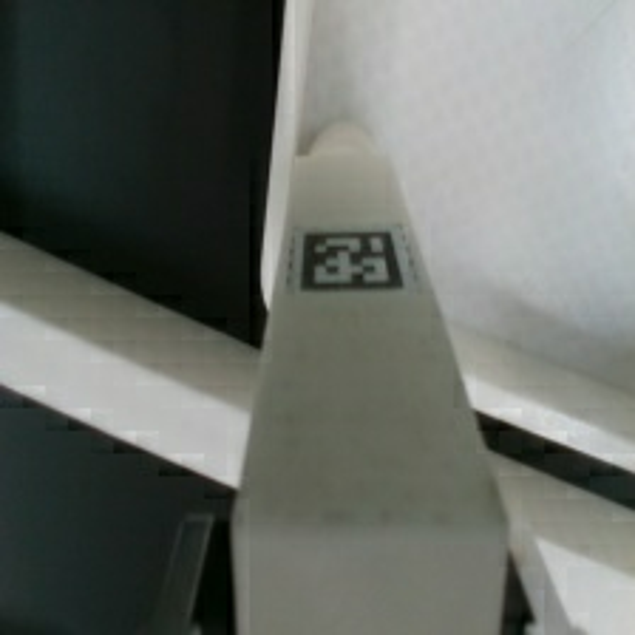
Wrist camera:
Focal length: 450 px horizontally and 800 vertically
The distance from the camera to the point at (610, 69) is 160 millimetres.
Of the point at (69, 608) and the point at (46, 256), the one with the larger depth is the point at (69, 608).
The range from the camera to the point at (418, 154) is 171 millimetres.
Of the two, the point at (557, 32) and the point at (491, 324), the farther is the point at (491, 324).
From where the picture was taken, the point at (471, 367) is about 169 millimetres away.
